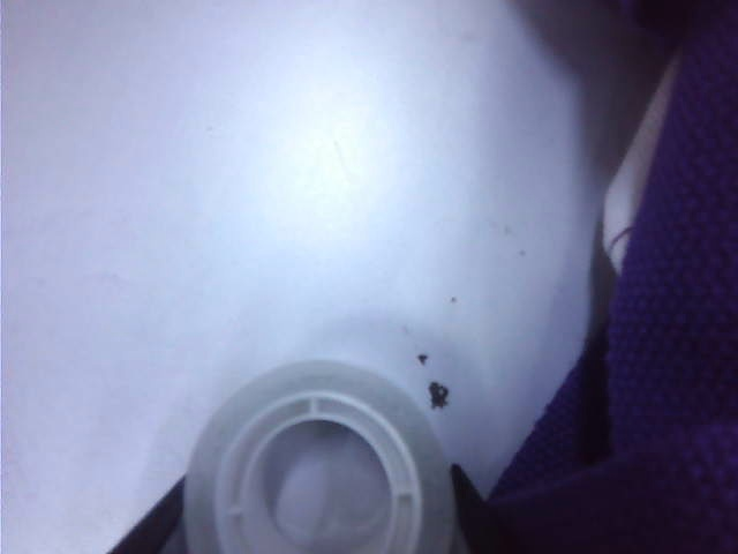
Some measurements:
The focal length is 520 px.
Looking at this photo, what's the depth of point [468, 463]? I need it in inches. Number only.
4.0
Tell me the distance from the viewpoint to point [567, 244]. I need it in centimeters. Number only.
10.5
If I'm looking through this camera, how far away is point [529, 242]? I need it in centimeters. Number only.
10.5
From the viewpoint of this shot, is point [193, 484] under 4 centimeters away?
No.
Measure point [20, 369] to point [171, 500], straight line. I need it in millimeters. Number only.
48
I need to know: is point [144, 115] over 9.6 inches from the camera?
No.
